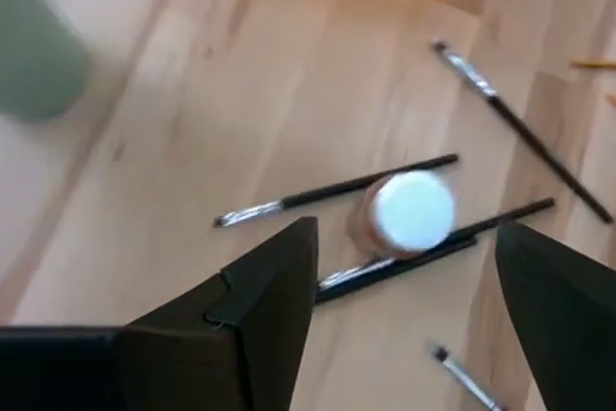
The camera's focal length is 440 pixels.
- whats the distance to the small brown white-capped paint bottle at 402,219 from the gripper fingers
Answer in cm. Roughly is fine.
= 4
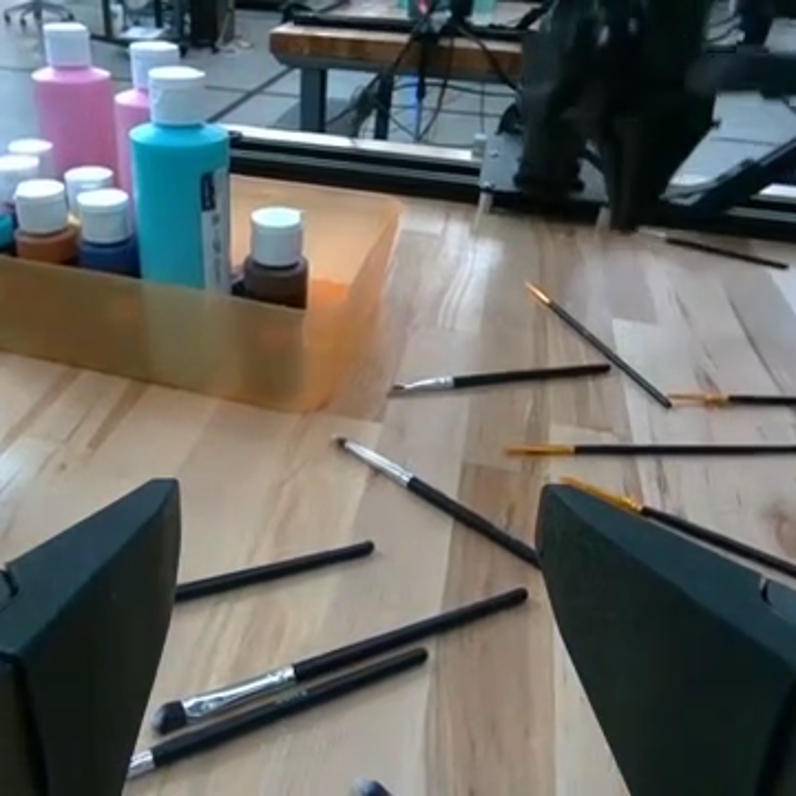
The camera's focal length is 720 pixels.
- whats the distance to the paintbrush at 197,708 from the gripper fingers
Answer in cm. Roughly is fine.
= 16
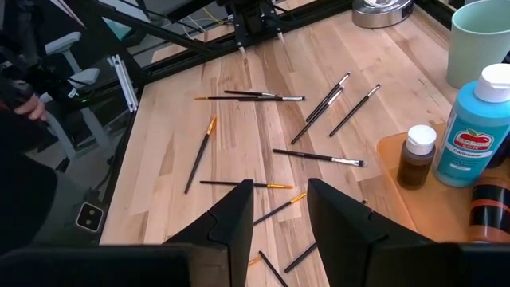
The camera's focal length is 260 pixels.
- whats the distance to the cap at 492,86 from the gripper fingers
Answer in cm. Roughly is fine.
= 22
